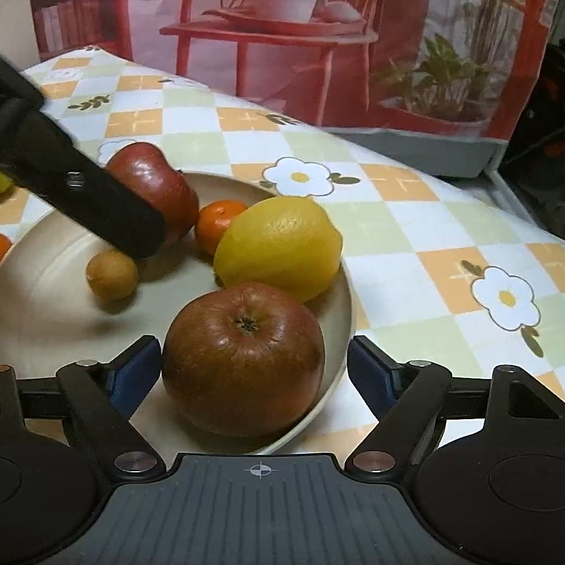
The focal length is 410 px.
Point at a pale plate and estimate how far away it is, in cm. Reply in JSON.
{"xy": [40, 320], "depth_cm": 20.1}
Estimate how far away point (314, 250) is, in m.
0.186
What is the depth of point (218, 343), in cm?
12.5
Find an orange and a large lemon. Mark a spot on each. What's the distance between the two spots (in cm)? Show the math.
Orange: pixel (215, 218), depth ≈ 22.7 cm
Large lemon: pixel (284, 242), depth ≈ 18.5 cm
Difference across the image ≈ 3.9 cm
Depth difference = 22.7 − 18.5 = 4.2 cm
Total distance = √(difference across the image² + depth difference²) = √(3.9² + 4.2²) = 5.7 cm
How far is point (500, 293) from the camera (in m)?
0.235
